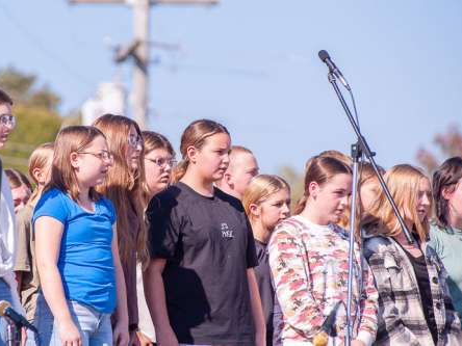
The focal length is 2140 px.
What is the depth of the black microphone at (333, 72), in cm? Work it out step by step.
Edges: (320, 50), (347, 90)
Physical size parallel to the image plane ≈ 27.2 cm
Apparent size = √((347 − 320)² + (90 − 50)²) = 48 px
Depth = focal length × physical size / apparent size = 2140 × 27.2 / 48 = 1212.7 cm
